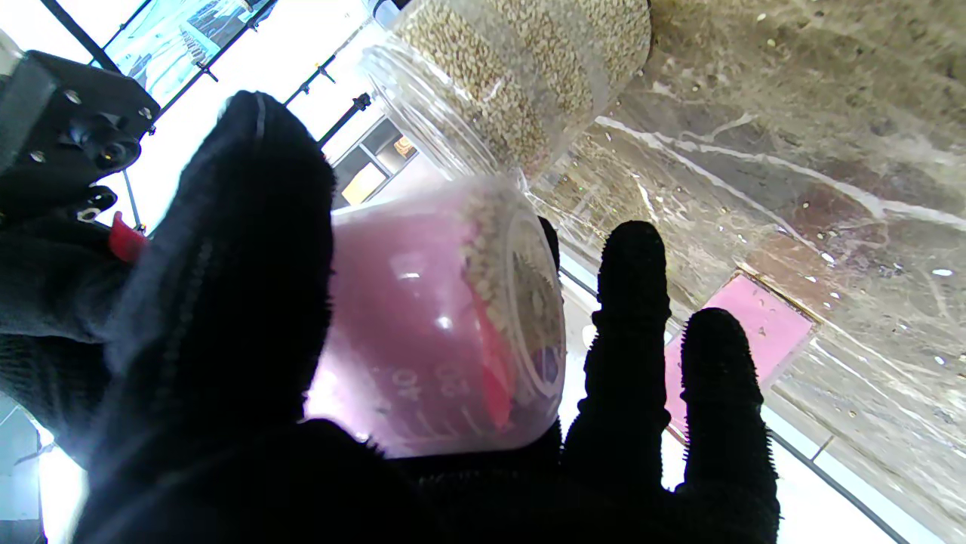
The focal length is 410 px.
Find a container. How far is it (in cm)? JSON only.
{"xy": [498, 72], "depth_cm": 13.1}
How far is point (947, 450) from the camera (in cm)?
23.9
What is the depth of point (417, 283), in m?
0.085
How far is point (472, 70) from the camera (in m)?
0.130
